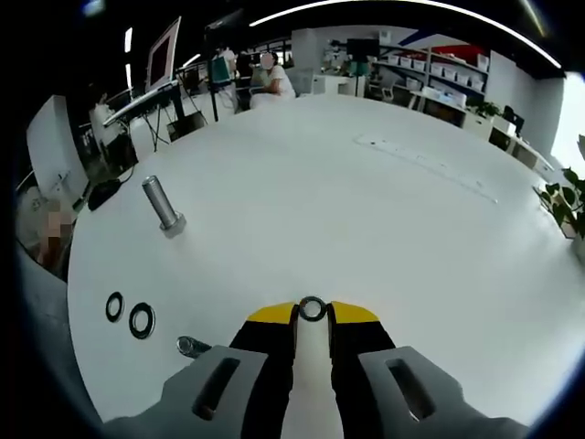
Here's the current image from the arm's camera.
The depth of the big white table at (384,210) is 7.8 inches.
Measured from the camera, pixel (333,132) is 14.8 inches away.
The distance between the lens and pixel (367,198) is 8.4 inches.
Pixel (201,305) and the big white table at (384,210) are 7.8 inches apart.
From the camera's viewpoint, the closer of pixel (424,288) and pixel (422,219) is pixel (424,288).
